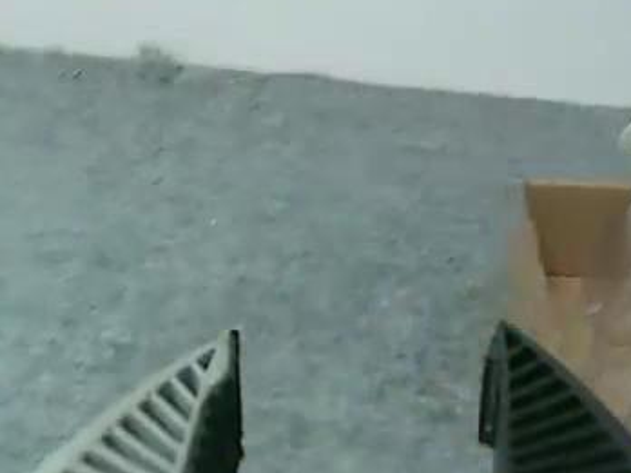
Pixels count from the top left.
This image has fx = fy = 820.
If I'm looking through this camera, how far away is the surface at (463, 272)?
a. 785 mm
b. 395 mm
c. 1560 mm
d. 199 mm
b
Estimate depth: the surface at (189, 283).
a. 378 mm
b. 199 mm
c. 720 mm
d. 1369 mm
a
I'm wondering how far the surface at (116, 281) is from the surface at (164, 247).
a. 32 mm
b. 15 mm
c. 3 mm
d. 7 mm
a
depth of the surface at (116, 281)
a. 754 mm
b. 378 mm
b
